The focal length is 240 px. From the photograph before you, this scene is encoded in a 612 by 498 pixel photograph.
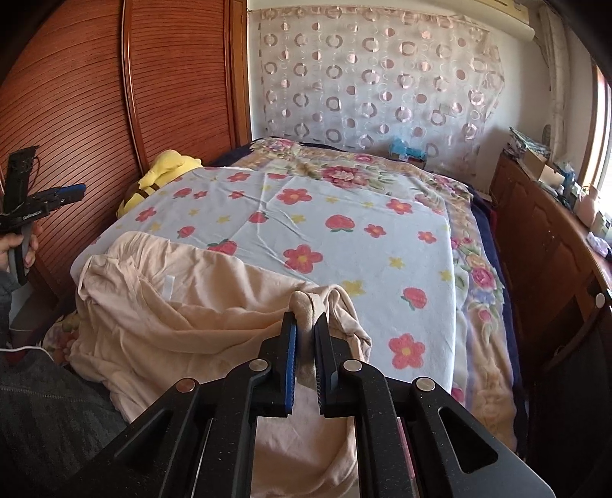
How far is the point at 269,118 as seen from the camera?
205.7 cm

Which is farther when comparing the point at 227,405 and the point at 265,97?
the point at 265,97

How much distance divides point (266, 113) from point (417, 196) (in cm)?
182.0

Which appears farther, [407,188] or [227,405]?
[407,188]

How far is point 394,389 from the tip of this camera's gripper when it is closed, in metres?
0.068

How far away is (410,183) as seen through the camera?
1.087 meters

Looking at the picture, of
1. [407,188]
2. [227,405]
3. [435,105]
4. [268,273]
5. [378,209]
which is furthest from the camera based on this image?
[435,105]

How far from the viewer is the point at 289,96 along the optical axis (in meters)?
1.840

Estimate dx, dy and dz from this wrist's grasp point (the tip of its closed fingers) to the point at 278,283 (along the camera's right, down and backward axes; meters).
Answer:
(-0.030, -0.011, -0.135)

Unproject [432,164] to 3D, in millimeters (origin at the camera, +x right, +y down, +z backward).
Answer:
(1108, -832, -1720)

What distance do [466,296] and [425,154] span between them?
157.0cm

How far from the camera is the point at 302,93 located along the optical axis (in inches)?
70.41

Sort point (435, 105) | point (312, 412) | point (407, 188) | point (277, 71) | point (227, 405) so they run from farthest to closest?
point (277, 71) → point (435, 105) → point (407, 188) → point (312, 412) → point (227, 405)

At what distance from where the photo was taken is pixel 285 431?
0.517 feet

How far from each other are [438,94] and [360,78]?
666 mm

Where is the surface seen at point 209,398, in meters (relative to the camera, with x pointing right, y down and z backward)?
(-0.031, 0.045, -0.064)

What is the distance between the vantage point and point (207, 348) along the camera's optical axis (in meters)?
0.186

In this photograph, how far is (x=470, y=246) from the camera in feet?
2.430

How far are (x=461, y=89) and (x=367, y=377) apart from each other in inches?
86.22

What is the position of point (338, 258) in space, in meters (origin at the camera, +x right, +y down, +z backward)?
(0.046, -0.004, -0.322)

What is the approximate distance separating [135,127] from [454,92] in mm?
2157

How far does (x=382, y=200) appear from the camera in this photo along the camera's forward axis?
0.441 m

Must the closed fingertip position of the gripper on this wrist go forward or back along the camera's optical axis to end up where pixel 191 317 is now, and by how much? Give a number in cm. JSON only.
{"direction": "forward", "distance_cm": 8.7}

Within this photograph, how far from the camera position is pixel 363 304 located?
0.876 feet

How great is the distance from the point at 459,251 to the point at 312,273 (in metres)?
0.687

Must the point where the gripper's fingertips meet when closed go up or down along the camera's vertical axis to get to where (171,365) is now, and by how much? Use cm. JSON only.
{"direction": "down", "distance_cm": 6.2}

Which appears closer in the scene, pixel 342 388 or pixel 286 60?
pixel 342 388
